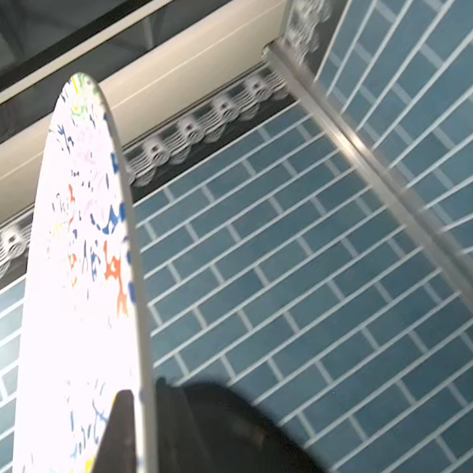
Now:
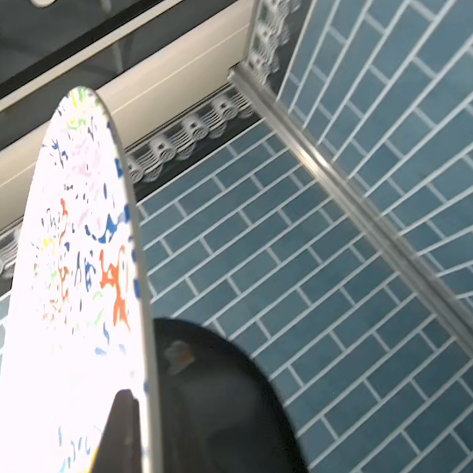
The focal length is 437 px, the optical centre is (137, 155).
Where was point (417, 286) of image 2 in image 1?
[461, 285]
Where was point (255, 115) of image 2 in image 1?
[290, 97]
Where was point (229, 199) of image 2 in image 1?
[259, 184]
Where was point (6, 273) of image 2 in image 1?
[27, 253]
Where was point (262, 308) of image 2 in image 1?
[291, 300]
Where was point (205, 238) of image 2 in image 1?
[233, 225]
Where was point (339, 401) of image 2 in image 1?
[370, 401]
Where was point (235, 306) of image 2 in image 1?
[262, 296]
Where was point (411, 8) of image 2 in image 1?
out of view
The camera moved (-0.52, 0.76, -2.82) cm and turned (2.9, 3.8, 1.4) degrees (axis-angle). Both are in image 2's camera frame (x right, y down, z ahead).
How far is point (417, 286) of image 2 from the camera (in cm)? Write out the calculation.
Match in image 1: (461, 285)
Lens distortion: small, but non-square pixels can throw off triangulation
Depth: about 73.8 cm
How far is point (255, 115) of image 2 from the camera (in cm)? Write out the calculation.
Match in image 1: (290, 97)
Lens distortion: small
With the camera's turn undone = (290, 97) rotated by (-2.9, -3.8, -1.4) degrees = (256, 117)
Disparity in y = 117 - 115 = 2 px, too small to triangulate
Depth: about 87.5 cm
